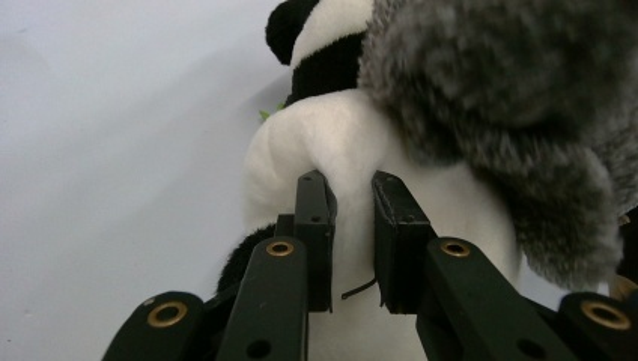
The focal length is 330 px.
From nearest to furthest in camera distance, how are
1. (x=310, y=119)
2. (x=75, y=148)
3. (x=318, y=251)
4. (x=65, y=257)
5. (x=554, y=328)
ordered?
1. (x=554, y=328)
2. (x=318, y=251)
3. (x=310, y=119)
4. (x=65, y=257)
5. (x=75, y=148)

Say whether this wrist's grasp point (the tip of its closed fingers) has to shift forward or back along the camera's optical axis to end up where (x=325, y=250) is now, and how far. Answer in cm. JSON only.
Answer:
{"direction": "back", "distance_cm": 3.6}

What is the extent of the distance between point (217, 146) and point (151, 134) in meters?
0.041

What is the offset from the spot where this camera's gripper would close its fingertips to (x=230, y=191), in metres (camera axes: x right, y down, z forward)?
(-0.065, -0.001, 0.091)

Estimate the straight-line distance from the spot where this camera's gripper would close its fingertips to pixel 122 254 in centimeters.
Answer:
12.4

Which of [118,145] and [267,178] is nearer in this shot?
[267,178]

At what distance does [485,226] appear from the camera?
10.0 cm

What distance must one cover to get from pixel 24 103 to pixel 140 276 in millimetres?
126

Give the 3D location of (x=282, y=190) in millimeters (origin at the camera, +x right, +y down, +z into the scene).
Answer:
(-13, 3, 113)

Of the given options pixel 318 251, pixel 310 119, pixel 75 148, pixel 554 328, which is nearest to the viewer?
pixel 554 328

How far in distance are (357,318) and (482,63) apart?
0.080 metres

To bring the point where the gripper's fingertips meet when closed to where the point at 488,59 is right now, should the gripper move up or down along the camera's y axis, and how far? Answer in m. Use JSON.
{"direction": "up", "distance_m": 0.041}

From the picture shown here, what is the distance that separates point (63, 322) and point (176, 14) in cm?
24.2

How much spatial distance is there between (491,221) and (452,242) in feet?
0.126

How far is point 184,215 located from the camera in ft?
0.610

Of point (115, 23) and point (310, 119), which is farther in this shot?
point (115, 23)

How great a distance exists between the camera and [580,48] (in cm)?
7.9

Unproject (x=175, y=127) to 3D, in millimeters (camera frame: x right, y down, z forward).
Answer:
(-95, -35, 215)

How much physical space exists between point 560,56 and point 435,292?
0.068 m

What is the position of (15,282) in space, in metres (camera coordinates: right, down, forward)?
(-0.135, 0.045, 0.144)

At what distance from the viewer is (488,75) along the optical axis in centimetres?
9.1

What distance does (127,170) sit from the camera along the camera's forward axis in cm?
18.8

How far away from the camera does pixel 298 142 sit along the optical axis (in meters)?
0.101

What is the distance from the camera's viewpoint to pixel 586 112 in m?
0.086

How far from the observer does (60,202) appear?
0.549ft

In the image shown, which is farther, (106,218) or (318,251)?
(106,218)

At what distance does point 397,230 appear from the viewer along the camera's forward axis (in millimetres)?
74
